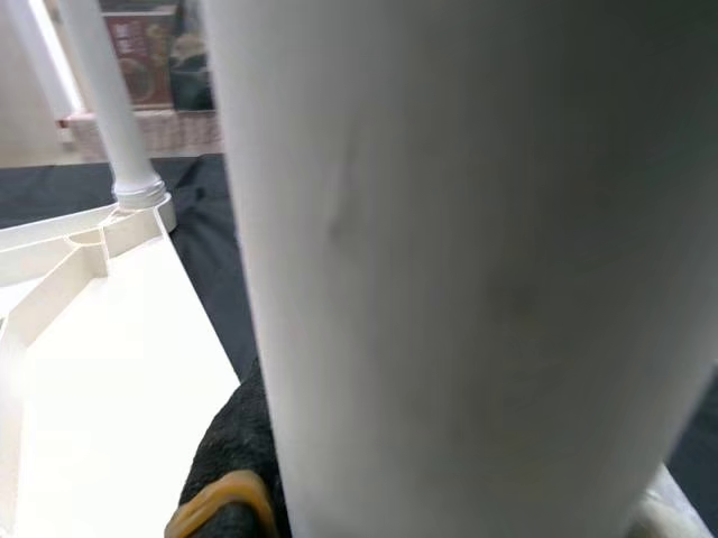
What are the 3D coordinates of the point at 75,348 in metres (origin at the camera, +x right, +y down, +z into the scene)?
(-0.190, 0.060, 0.302)

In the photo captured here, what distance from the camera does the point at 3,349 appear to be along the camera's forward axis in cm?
28.0

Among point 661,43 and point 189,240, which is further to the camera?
point 189,240

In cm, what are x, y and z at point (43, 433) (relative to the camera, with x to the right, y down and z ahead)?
(-17.0, 9.4, 24.3)

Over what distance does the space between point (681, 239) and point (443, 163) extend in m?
0.026

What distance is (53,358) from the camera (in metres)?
0.294

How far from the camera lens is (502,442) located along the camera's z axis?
0.053 m

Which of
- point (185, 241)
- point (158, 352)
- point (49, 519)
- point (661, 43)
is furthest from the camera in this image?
point (185, 241)

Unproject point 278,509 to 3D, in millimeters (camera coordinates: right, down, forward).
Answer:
(-12, 37, 67)

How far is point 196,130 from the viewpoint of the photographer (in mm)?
946

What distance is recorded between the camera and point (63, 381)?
27.5 centimetres

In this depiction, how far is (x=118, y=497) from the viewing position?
0.679ft

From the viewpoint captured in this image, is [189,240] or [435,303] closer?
[435,303]

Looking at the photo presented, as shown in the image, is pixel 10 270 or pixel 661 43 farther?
pixel 10 270

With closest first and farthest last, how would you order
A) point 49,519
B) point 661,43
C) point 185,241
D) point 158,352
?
point 661,43
point 49,519
point 158,352
point 185,241

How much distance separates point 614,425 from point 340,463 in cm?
3.4

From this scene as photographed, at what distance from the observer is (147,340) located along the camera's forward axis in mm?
301

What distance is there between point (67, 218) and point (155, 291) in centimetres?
14.3

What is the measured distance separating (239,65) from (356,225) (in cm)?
2.2

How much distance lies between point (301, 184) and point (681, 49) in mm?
35

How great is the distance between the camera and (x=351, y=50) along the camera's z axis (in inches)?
1.66

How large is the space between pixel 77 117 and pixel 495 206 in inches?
43.86

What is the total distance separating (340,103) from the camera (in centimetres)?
4.4
